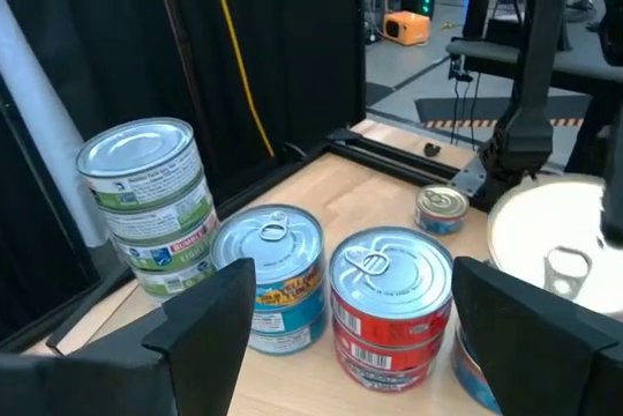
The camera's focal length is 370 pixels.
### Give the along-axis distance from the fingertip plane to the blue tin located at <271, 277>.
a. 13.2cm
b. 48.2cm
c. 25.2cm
a.

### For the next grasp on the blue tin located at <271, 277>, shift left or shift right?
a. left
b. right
a.

